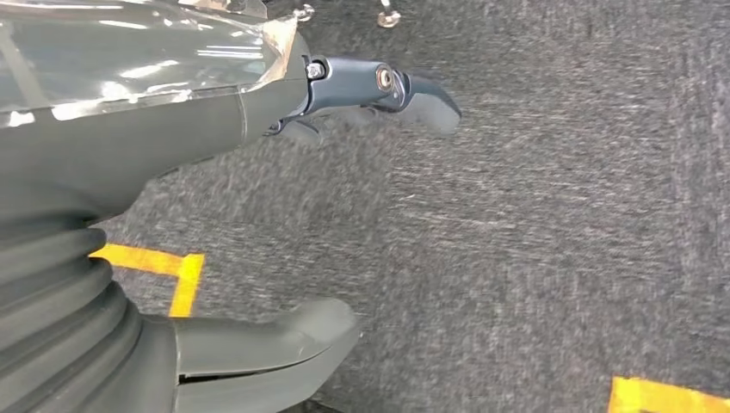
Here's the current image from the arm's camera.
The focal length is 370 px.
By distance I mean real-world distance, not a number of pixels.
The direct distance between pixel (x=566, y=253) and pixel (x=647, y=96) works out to 13.0 in.
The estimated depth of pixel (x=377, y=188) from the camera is 26.9 in.
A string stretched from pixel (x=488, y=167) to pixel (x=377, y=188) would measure 8.0 in.
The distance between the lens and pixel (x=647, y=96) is 26.2 in.
